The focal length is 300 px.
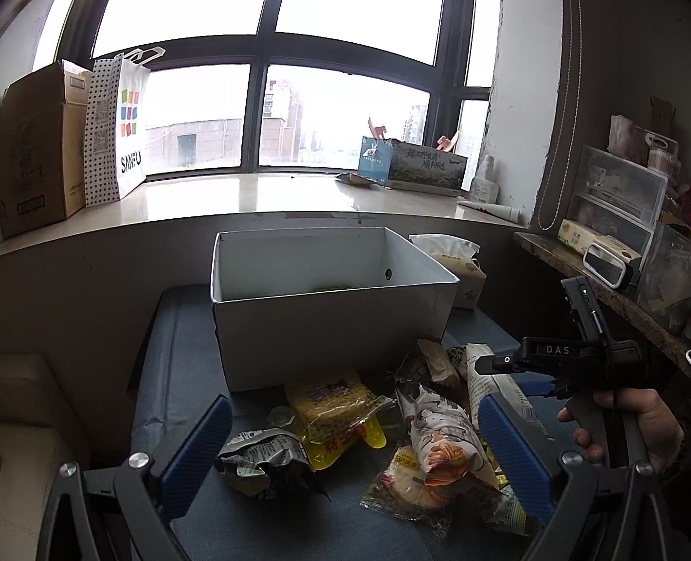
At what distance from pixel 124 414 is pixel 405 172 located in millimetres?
1070

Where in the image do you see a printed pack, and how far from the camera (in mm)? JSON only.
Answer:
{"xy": [440, 429], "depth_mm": 202}

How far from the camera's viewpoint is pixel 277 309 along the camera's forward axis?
283 millimetres

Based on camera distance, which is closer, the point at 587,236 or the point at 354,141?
the point at 587,236

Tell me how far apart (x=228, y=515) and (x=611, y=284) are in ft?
2.59

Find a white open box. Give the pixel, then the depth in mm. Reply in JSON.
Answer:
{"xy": [333, 312], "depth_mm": 309}

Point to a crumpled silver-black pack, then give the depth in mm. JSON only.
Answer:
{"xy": [261, 458], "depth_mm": 183}

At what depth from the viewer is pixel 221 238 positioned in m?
0.42

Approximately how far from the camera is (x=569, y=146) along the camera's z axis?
0.63m

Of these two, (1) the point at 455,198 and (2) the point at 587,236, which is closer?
(2) the point at 587,236

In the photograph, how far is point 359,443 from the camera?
0.27 metres

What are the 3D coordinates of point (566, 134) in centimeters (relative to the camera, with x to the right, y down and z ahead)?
(62.7, -44.7, 61.6)

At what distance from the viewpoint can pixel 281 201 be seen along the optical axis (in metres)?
0.59

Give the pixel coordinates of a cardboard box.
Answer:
(37,148)

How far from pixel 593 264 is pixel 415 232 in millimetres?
461

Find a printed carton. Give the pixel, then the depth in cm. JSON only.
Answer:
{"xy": [411, 165], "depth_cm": 88.2}

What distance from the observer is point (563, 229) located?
0.71 m

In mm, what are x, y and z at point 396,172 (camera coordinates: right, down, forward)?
(154, -336, 877)

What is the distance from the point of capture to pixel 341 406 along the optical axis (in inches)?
10.08

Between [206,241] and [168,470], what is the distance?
19.21 inches

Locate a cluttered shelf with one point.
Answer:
(629,274)

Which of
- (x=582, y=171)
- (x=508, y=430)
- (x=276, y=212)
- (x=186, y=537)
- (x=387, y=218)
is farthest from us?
(x=582, y=171)

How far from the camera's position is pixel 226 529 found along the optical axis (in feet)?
0.55
